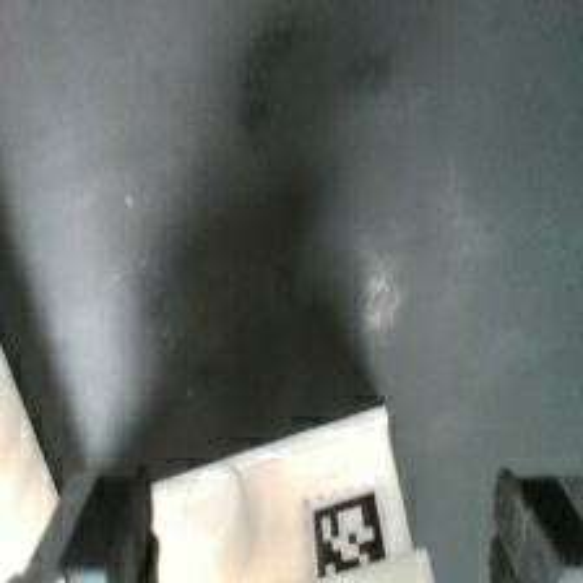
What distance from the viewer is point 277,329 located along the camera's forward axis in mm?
136

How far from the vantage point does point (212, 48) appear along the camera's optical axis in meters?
0.110

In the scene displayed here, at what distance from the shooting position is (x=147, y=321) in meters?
0.133

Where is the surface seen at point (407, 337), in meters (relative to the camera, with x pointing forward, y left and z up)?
(0.140, -0.038, -0.010)

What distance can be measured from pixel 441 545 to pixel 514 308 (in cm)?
6.6

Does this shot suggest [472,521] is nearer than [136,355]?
No

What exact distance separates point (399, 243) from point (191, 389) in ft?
0.246

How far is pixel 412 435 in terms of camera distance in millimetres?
153

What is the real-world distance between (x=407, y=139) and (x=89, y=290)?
0.100 meters

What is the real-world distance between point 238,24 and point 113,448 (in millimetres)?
95

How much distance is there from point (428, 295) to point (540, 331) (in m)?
0.042

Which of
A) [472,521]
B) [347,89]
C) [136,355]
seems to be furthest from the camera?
[472,521]

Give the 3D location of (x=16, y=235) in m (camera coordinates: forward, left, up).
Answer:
(0.122, 0.082, 0.009)

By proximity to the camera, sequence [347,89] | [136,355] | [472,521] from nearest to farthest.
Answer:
1. [347,89]
2. [136,355]
3. [472,521]

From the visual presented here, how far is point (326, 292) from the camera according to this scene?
0.134 meters

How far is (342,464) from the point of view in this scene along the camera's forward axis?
5.44 inches

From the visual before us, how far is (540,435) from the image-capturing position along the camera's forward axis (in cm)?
15.7

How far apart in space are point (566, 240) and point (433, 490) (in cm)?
6.9

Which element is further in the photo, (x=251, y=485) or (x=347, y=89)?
(x=251, y=485)

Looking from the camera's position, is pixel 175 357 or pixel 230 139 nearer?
pixel 230 139

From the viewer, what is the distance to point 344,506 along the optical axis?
128 millimetres

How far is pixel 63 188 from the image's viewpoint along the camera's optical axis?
0.119 metres

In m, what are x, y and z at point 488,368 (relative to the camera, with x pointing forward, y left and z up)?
(0.146, -0.068, -0.016)
